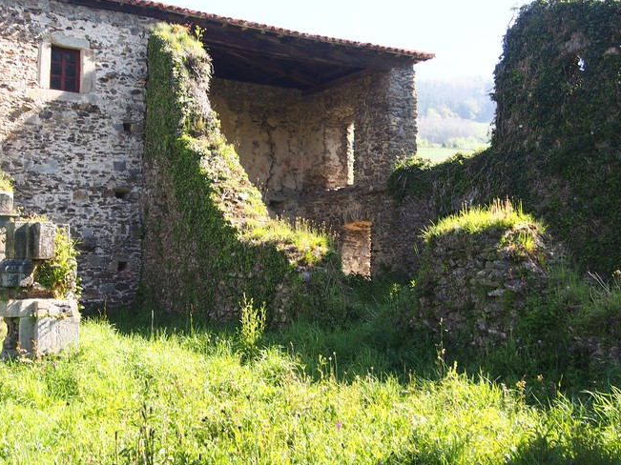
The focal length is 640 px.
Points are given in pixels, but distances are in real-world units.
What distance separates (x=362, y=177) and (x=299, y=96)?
4006 mm

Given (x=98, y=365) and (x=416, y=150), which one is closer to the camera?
(x=98, y=365)

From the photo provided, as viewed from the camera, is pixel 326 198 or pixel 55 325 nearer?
pixel 55 325

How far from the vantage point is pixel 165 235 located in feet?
43.0

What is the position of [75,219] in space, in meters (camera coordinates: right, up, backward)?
(-5.14, 0.28, -13.59)

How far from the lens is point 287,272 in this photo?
31.0 ft

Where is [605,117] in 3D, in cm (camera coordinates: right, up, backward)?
(546, 216, -1233)

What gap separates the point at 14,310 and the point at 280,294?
3.70m

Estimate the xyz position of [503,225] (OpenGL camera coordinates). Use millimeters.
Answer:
(2255, 96, -7773)

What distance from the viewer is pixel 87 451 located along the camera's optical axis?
462cm

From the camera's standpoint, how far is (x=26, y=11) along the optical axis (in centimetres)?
1292

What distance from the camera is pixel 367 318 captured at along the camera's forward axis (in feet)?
29.9

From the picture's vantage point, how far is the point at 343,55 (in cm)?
1636

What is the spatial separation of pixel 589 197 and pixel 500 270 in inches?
225

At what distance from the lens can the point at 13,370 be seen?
6.96 metres

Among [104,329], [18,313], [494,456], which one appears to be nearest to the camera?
[494,456]

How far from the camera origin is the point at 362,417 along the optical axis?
17.6 feet

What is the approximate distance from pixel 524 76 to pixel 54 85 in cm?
1015

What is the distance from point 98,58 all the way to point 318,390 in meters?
10.5

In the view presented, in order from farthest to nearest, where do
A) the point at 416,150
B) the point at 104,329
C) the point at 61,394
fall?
the point at 416,150 → the point at 104,329 → the point at 61,394

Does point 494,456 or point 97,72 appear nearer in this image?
point 494,456

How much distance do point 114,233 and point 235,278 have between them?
4855 millimetres

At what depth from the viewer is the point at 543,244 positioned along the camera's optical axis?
7.86m
